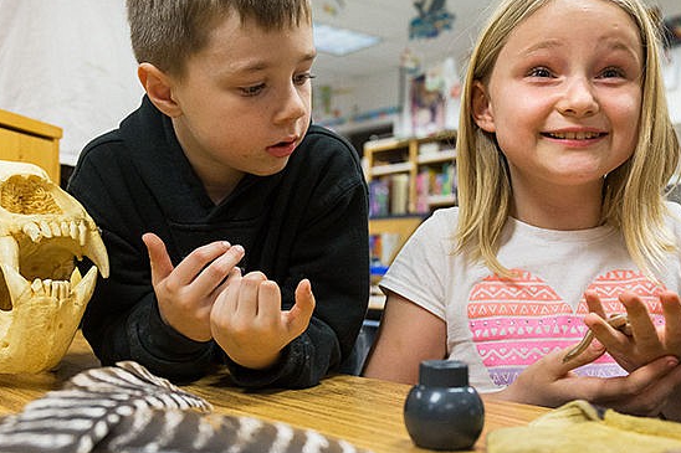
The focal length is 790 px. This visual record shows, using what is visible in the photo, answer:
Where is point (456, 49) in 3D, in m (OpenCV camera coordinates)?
(1.05, -1.61, 7.10)

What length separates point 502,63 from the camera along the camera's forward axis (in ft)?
3.99

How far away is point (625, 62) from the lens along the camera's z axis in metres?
1.12

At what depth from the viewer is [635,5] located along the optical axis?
1.17 metres

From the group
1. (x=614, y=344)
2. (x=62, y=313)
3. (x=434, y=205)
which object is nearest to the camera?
(x=614, y=344)

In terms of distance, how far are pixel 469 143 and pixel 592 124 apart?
0.79 feet

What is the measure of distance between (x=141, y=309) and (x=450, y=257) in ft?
1.64

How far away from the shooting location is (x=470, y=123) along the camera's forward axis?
4.29ft

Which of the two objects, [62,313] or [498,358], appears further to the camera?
[498,358]

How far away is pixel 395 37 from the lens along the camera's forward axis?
6.86 m

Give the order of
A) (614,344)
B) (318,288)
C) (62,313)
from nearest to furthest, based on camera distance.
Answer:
1. (614,344)
2. (62,313)
3. (318,288)

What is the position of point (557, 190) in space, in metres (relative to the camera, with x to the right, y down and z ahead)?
(0.34, -0.06, 1.22)

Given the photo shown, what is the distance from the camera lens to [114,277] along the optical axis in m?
1.00

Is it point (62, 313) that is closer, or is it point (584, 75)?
point (62, 313)

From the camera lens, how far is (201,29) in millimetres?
928

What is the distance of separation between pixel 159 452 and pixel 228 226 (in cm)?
55

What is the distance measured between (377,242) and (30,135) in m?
3.73

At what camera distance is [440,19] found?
16.1 feet

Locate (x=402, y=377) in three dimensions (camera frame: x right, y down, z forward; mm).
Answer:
(87, 215, 1124)

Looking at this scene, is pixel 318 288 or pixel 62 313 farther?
pixel 318 288

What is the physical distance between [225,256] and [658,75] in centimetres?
74

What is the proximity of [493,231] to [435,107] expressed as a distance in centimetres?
634

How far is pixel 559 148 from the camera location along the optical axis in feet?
3.70
